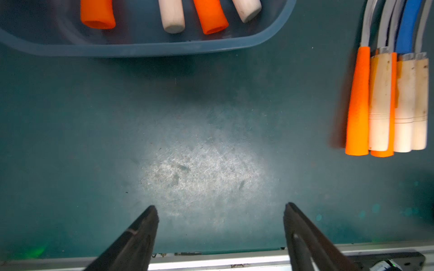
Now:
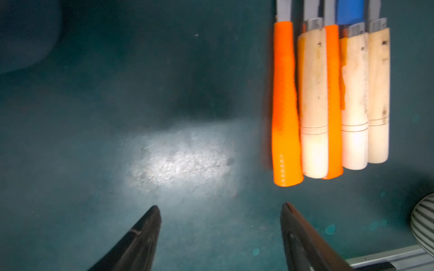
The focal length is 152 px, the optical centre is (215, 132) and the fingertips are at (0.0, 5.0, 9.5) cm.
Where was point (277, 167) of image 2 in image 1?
[350, 141]
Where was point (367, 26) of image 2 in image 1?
[414, 55]
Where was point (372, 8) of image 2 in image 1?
[417, 45]
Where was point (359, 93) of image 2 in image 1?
[409, 96]
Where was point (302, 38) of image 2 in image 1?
[375, 58]
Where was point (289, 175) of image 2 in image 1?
[358, 148]
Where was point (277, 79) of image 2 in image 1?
[357, 81]
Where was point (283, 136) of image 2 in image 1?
[358, 119]
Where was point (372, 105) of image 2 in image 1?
[416, 106]
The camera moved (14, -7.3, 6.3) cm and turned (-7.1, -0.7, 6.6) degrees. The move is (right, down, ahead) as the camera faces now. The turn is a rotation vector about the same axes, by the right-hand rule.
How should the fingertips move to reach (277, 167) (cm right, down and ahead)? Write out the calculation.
Match in image 1: (350, 141)
Lens distortion: small
Without the rotation = (350, 141) rotated by (7.1, 0.7, -6.6) degrees = (353, 106)
Parallax in x = 353 - 277 = 76 px
Pixels from centre = 353 - 215 = 138 px
Depth = (focal length * move right - pixels from centre * move ahead) / parallax = (152 * 14 - 138 * 6.3) / 76 = (2128 - 869.4) / 76 = 1258.6 / 76 = 16.6 cm
Right of the camera ≈ 6.7 cm
Down from the camera ≈ 3.6 cm
Offset = (right, down, depth) - fingertips = (6.7, 3.6, 16.6) - (0.0, 5.0, 9.5) = (6.7, -1.4, 7.1) cm
Is that point where the fingertips would close? no
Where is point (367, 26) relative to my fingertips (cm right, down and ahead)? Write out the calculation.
Match in image 1: (414, 55)
Lens distortion: small
Without the rotation = (414, 55) rotated by (7.1, 0.7, -6.6) degrees = (424, 2)
Parallax in x = 424 - 367 = 57 px
Pixels from centre = 424 - 215 = 209 px
Depth = (focal length * move right - pixels from centre * move ahead) / parallax = (152 * 14 - 209 * 6.3) / 57 = (2128 - 1316.7) / 57 = 811.3 / 57 = 14.2 cm
Right of the camera ≈ 14.2 cm
Down from the camera ≈ -9.4 cm
Offset = (right, down, depth) - fingertips = (14.2, -9.4, 14.2) - (0.0, 5.0, 9.5) = (14.2, -14.4, 4.7) cm
Is that point where the fingertips would close? no
